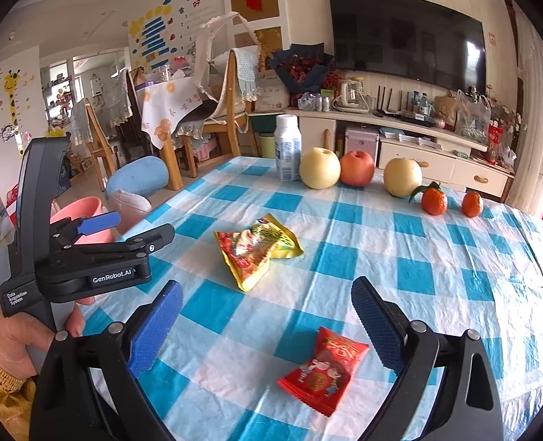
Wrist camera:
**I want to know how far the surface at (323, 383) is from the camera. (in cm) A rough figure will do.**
14 cm or so.

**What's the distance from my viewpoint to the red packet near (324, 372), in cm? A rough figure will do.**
I'd say 14 cm.

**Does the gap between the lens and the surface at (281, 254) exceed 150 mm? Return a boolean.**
True

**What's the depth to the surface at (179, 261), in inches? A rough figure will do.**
I'd say 11 in.

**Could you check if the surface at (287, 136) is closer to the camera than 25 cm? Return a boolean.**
False

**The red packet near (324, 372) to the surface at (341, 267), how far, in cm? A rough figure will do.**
Around 14 cm.

